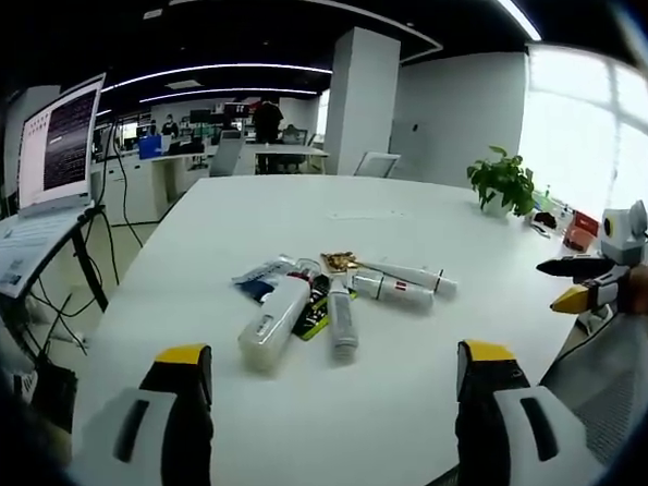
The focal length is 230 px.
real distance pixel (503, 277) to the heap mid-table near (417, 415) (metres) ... 0.411
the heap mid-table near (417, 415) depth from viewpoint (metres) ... 0.170
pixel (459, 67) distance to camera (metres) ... 2.084
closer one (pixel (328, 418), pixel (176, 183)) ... pixel (328, 418)
